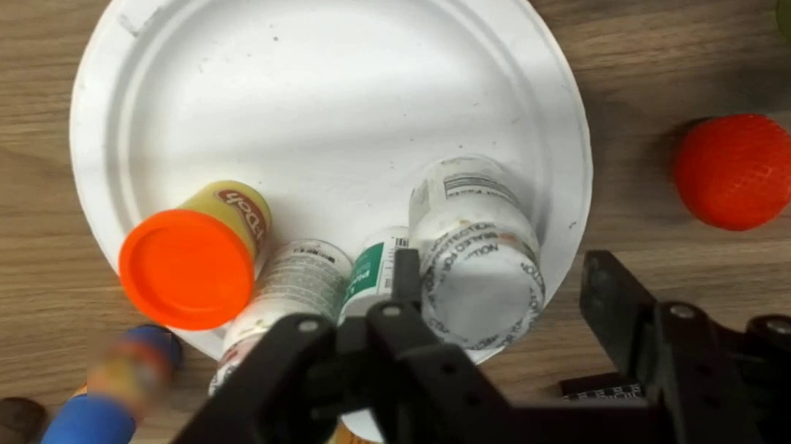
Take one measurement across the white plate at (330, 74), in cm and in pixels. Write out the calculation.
True size: about 20.3 cm
Edges: (74, 90), (586, 125)
Apparent size = sqrt((586 - 74)^2 + (125 - 90)^2) = 513 px
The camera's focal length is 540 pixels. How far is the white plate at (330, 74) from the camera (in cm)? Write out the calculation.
Distance from the camera = focal length * true size / apparent size = 540 * 20.3 / 513 = 21.4 cm
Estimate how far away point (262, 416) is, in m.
0.090
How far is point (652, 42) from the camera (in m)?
0.214
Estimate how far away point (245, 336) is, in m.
0.197
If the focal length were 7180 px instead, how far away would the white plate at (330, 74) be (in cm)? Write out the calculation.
Distance from the camera = focal length * true size / apparent size = 7180 * 20.3 / 513 = 284.1 cm
